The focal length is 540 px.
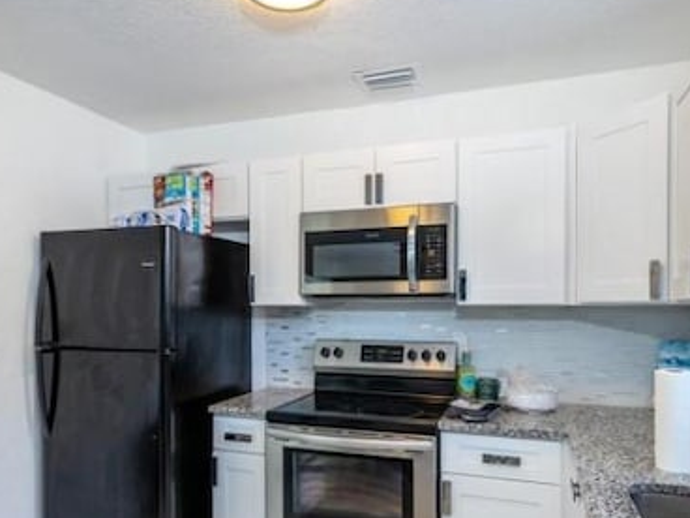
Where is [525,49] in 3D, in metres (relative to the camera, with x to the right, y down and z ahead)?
(0.76, -0.86, 2.39)

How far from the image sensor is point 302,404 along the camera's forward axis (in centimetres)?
248

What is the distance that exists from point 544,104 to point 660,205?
99 centimetres

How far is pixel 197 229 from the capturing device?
2.72 m

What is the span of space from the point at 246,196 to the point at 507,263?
134cm

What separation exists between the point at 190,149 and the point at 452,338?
194cm

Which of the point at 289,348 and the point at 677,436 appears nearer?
the point at 677,436

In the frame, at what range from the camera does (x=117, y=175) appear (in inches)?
123

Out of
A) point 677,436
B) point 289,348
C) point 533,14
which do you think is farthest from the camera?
point 289,348

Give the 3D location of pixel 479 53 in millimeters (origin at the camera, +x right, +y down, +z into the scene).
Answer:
(566, -858, 2416)

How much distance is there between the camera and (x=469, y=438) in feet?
6.71

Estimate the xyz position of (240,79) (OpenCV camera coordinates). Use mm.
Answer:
(-493, -833, 2652)

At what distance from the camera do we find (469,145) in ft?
8.16

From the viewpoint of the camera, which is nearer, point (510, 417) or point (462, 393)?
point (510, 417)

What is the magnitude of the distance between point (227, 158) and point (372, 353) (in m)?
1.44

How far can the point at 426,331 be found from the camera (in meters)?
2.77

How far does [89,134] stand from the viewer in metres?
3.06

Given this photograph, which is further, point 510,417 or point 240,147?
point 240,147

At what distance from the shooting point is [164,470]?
2265 mm

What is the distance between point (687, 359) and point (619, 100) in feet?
3.96

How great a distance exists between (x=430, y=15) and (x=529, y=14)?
0.36 meters

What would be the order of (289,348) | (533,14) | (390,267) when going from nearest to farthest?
(533,14), (390,267), (289,348)

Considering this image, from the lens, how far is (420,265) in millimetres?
2443
